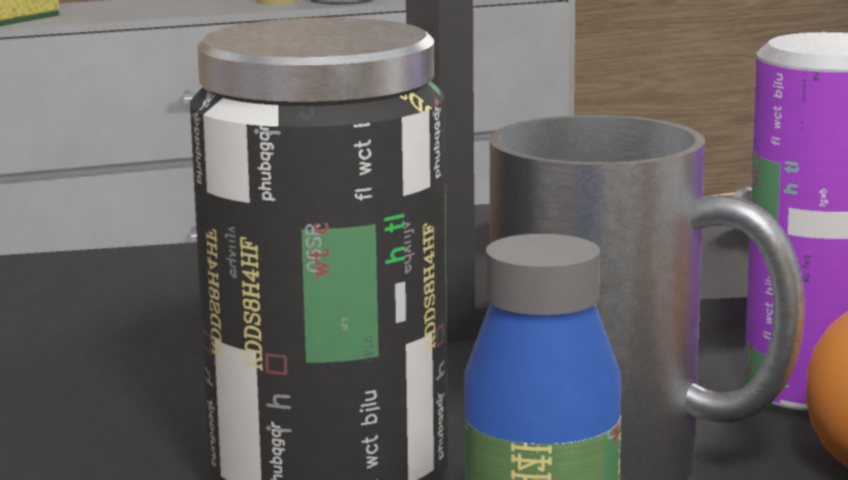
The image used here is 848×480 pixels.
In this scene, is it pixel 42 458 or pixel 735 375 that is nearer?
pixel 42 458

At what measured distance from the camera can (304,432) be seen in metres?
0.574

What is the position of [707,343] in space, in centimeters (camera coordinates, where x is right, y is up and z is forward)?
(11.6, -4.2, 74.6)

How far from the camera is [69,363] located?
2.408 feet

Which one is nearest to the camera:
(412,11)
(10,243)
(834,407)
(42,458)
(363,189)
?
(363,189)

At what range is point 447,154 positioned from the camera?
730mm

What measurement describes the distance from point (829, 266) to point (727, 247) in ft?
0.595

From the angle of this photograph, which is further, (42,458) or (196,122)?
(42,458)

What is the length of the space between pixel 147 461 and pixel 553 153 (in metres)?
0.178

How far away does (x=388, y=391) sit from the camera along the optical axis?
576mm

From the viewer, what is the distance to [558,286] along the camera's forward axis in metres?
0.469

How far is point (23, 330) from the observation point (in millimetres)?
773

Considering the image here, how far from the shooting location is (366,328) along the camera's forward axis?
0.567 meters

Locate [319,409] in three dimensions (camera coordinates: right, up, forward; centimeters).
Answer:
(-3.3, -5.3, 57.1)

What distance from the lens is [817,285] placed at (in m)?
0.650

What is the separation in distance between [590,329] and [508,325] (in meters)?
0.022

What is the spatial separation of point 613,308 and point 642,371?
25 millimetres
